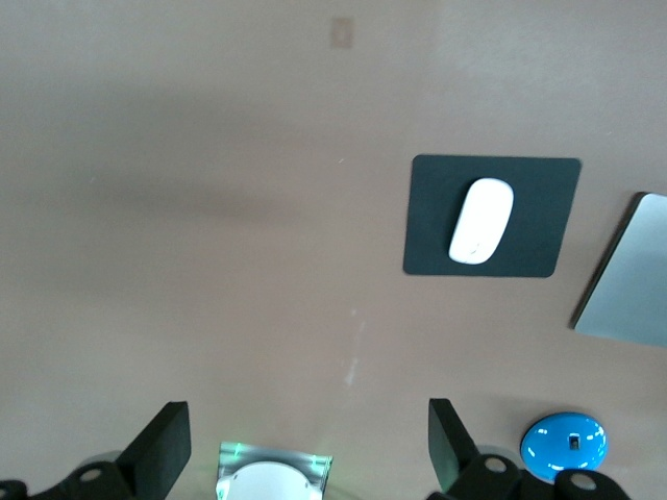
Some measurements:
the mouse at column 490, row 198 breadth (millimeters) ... 59
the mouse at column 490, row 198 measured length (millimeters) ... 110
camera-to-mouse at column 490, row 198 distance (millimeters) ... 483
